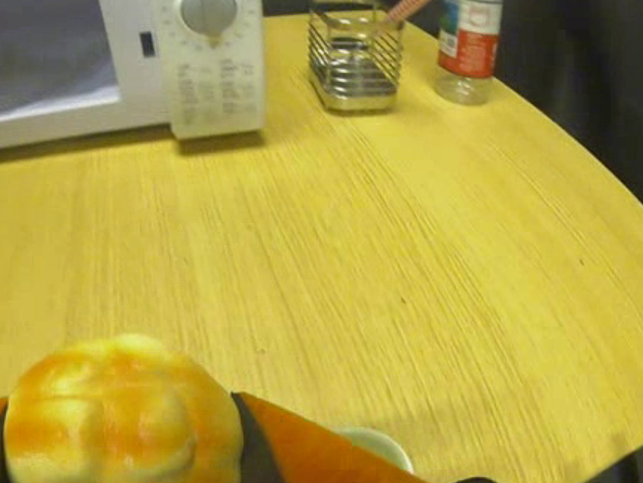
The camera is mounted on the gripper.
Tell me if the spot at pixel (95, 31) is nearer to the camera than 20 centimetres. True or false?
false
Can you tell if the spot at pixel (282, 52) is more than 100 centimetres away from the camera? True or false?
false
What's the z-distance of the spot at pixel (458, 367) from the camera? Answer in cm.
26.4 centimetres
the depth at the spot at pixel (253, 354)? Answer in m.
0.258 metres
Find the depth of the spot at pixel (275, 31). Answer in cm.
57.8 centimetres
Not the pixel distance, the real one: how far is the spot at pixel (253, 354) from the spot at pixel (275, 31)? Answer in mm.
494 millimetres
